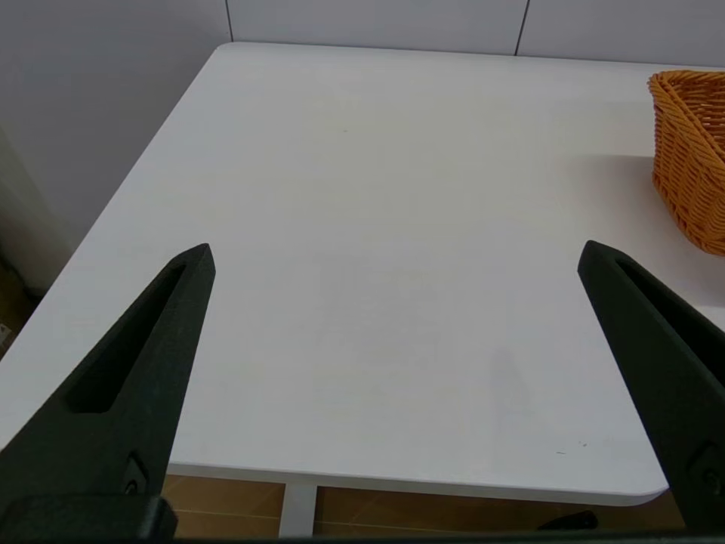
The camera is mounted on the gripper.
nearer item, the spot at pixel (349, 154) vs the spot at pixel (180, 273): the spot at pixel (180, 273)
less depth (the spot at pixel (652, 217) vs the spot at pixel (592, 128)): the spot at pixel (652, 217)
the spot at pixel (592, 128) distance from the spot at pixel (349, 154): 29.0 cm
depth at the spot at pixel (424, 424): 29.7 cm
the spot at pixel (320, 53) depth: 67.7 cm
